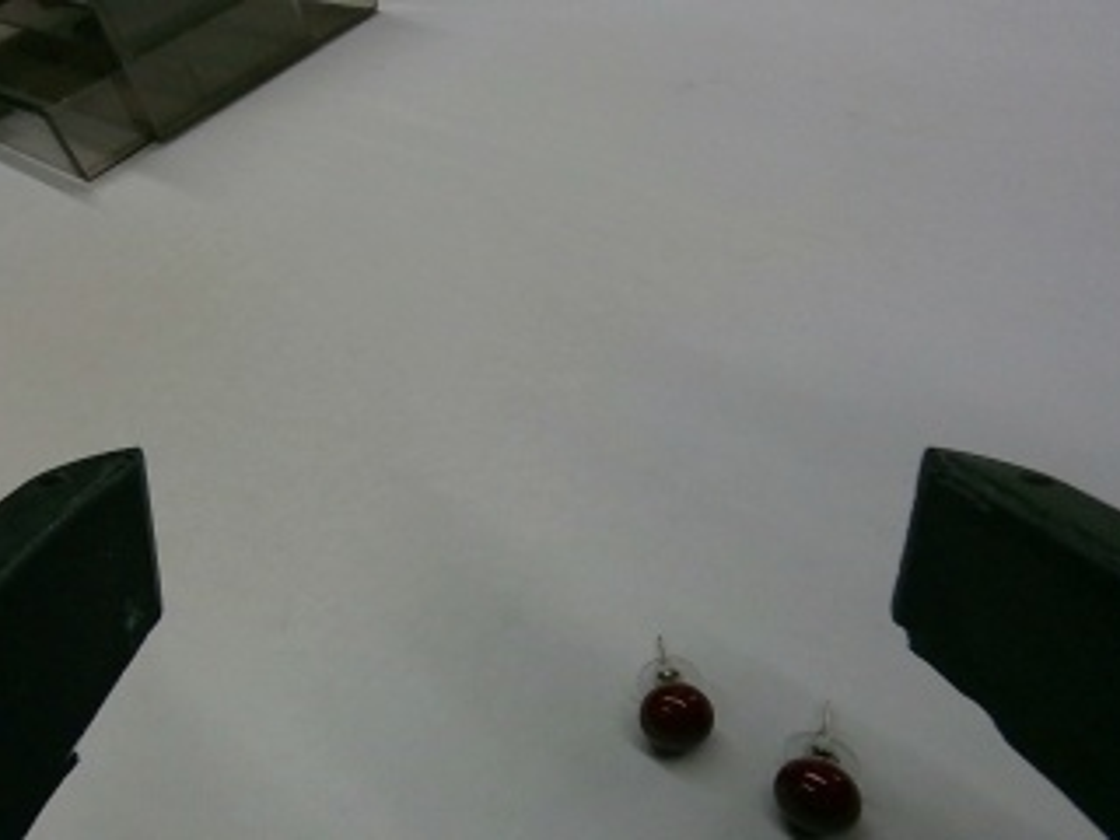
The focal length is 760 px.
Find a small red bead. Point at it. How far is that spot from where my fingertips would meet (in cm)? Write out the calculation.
Where the fingertips would meet: pixel (513, 463), depth ≈ 11.2 cm
Small red bead: pixel (817, 796), depth ≈ 11.0 cm
Forward = object depth - fingertip depth = 11.0 - 11.2 = -0.2 cm
Right of the fingertips ≈ 4.4 cm
Down from the fingertips ≈ 4.9 cm
Straight-line distance = √(forward² + right² + down²) = √((-0.2)² + 4.4² + 4.9²) = 6.6 cm
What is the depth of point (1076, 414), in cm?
15.0
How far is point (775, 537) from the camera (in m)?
0.145
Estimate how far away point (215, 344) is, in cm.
22.0
